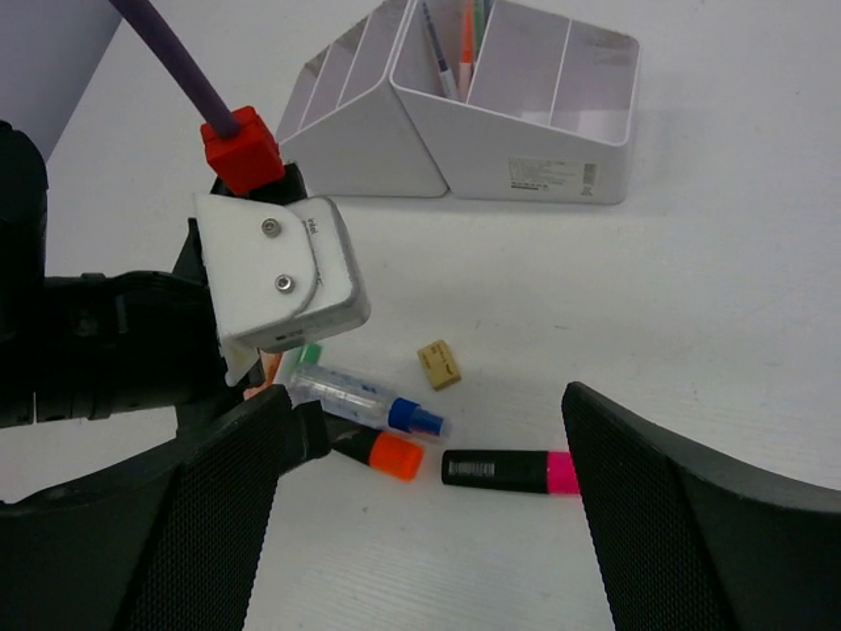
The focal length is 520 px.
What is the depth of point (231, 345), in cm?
16.2
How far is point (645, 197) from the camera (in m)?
0.39
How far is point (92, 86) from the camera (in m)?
0.71
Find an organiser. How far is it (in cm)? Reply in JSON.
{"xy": [542, 132], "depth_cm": 33.5}
